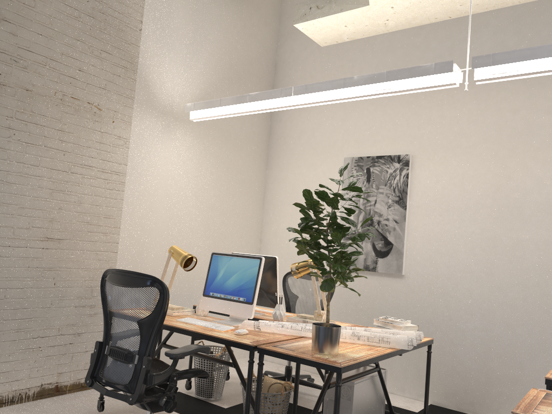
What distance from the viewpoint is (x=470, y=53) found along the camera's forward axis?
450 cm

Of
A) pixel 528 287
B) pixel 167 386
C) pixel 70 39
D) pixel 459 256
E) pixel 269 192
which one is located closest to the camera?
pixel 167 386

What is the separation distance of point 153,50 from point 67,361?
9.18 feet

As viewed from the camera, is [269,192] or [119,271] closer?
[119,271]

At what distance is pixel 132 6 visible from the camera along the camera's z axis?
421cm

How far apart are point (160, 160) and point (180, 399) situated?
6.97 feet

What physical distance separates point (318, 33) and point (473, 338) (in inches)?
116

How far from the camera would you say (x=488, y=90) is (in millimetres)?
4372

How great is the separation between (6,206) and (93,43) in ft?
4.92

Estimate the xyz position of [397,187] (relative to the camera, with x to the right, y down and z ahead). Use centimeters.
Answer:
(120, -26, 474)

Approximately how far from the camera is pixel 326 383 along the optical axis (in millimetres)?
2731

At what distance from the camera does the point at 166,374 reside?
8.26 feet

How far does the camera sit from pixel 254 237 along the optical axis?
5.66 metres

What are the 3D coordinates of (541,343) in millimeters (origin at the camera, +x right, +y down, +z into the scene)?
(2171, 1057, 3908)

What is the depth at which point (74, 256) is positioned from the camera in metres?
3.83

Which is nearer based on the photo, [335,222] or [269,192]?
[335,222]

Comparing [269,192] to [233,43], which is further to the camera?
[269,192]

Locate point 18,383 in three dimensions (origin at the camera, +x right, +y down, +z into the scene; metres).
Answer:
(-1.89, 1.24, 3.50)

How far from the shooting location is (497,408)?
13.3 feet

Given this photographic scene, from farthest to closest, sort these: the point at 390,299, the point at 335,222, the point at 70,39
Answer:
the point at 390,299, the point at 70,39, the point at 335,222

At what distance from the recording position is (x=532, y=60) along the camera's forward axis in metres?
2.70

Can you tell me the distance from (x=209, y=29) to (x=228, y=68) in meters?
0.44

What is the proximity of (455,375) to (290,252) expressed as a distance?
2127mm
